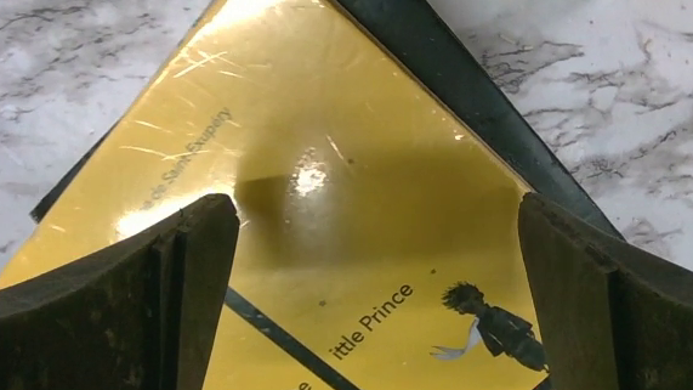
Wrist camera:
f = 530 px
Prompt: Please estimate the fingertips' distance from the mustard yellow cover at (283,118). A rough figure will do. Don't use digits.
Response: four centimetres

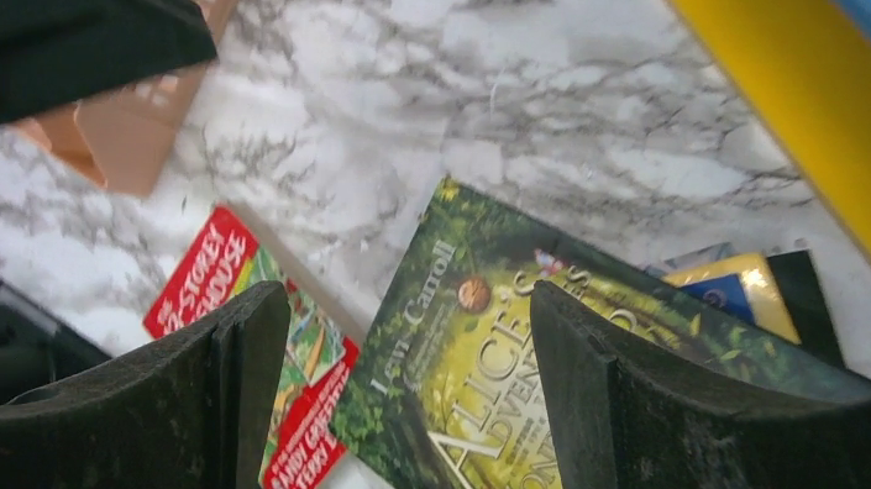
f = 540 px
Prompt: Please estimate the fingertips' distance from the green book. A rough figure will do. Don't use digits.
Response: thirteen centimetres

